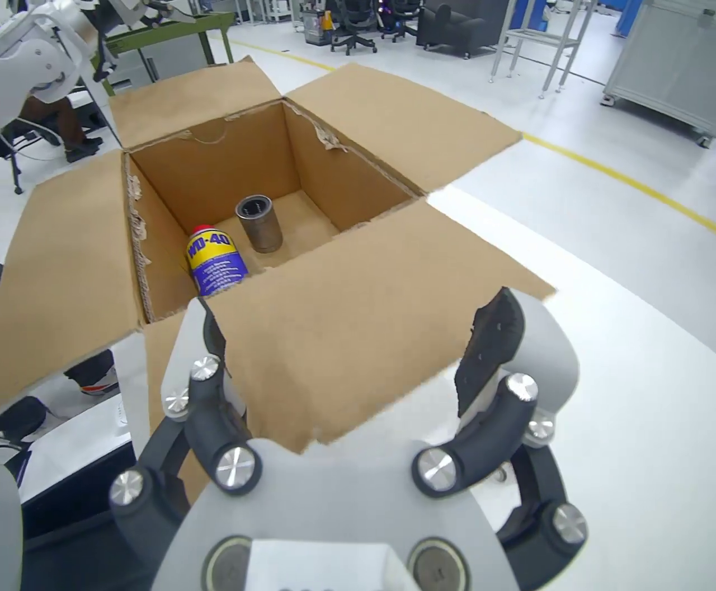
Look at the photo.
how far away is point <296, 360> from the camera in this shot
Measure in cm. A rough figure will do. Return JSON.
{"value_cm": 16}
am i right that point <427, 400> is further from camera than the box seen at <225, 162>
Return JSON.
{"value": false}
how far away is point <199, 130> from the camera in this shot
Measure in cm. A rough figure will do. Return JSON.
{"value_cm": 36}
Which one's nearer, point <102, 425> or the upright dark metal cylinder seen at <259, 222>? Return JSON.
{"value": "upright dark metal cylinder seen at <259, 222>"}
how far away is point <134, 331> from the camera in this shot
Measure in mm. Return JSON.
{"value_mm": 176}
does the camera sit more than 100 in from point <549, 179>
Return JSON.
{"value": false}
